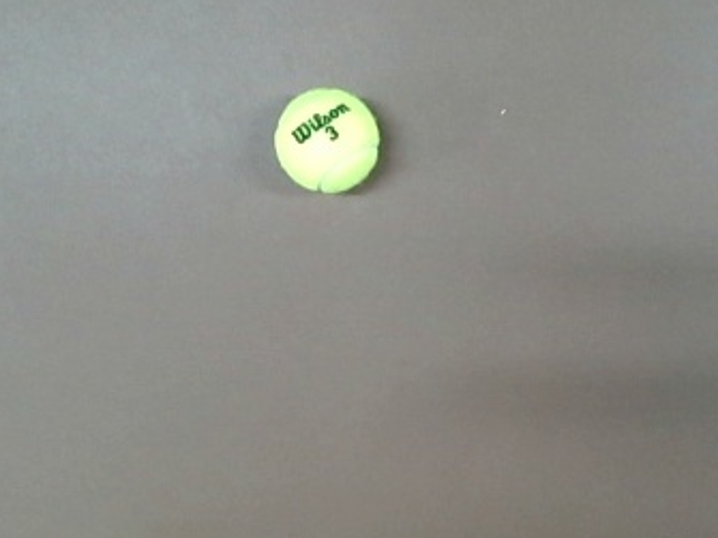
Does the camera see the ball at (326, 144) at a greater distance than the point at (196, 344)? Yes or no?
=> No
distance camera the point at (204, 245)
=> Approximately 61.5 centimetres
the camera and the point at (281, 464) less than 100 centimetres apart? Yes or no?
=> Yes
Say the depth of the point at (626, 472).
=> Approximately 61.4 centimetres
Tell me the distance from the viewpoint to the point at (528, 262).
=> Approximately 60.0 centimetres
